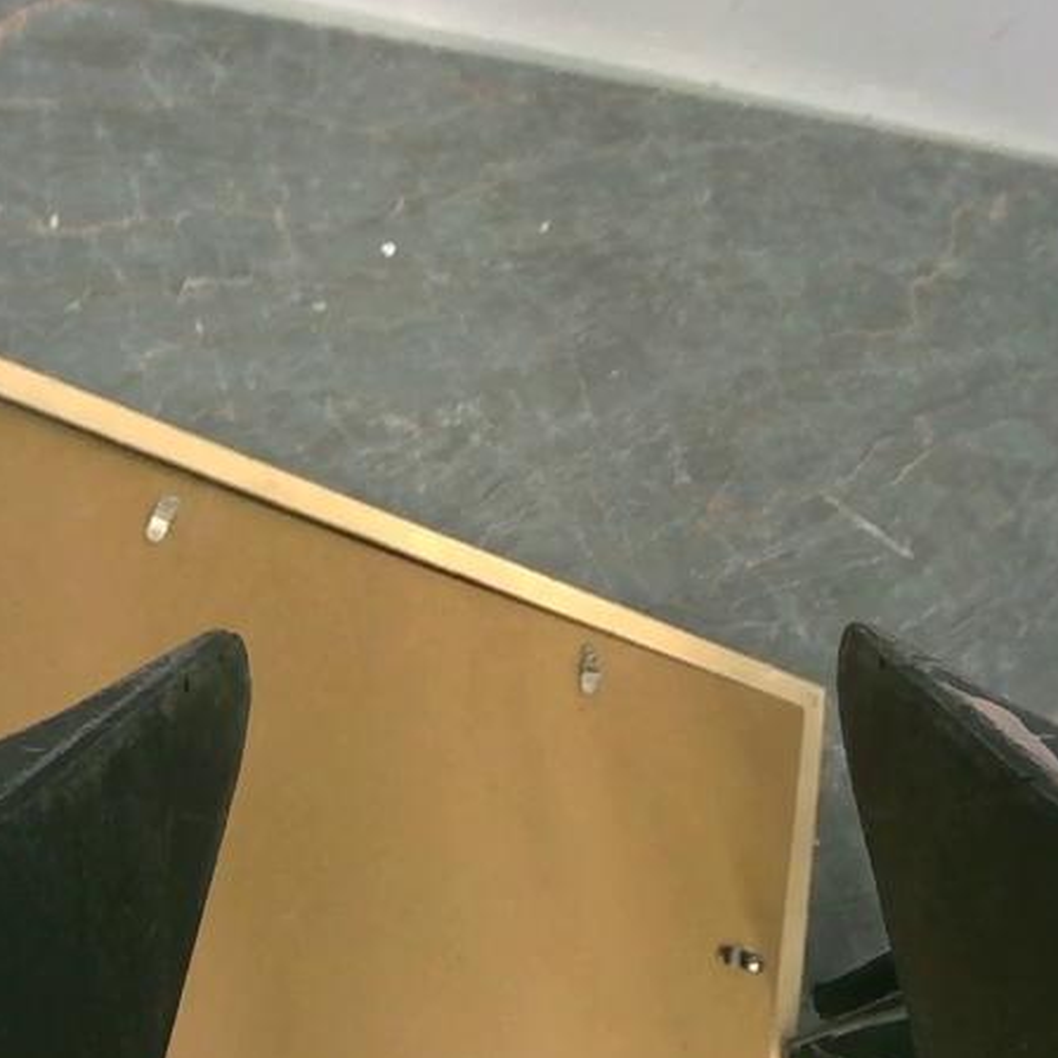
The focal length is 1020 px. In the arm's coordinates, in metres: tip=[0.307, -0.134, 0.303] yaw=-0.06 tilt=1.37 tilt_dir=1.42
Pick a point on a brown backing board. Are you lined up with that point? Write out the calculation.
Brown backing board: pixel (511, 839)
Going straight down, the gripper lands at: (256, 888)
Error right in the picture ~ 0.099 m
Error up in the picture ~ 0.023 m
Picture right, in the arm's axes = (cos(yaw), sin(yaw)) = (cos(-0.06), sin(-0.06)) = (0.998, -0.060)
Picture up, in the arm's axes = (-sin(yaw), cos(yaw)) = (0.060, 0.998)
Move = error right * picture right + error up * picture up = 0.099 * (0.998, -0.060) + 0.023 * (0.060, 0.998) = (0.100, 0.017) m
Goal = tip + move = (0.307, -0.134) + (0.100, 0.017) = (0.407, -0.117) m
Length of the move = sqrt(0.100**2 + 0.017**2) = 0.101 m
Lined up (within 0.02 m)? 0.101 >= 0.02, so no
